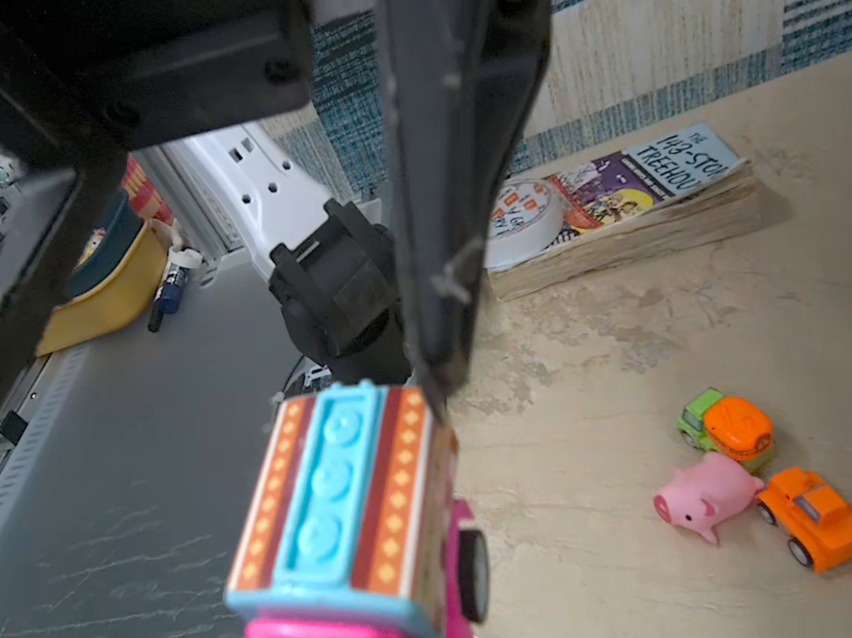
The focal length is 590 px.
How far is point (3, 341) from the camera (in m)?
0.106
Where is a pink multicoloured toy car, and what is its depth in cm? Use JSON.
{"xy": [345, 585], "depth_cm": 6.8}
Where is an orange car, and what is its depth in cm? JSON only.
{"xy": [817, 517], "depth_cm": 27.2}
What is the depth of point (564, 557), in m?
0.339
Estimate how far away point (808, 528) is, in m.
0.276
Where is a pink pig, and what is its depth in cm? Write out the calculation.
Pixel: (706, 494)
Opposite edges: (677, 528), (738, 463)
Apparent span = √((738 − 677)² + (528 − 463)²) = 89 px
Physical span ≈ 4.4 cm
Depth = focal length × physical span ÷ apparent span = 590 × 4.4 ÷ 89 = 29.2 cm
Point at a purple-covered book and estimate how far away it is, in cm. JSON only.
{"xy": [637, 205], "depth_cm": 46.4}
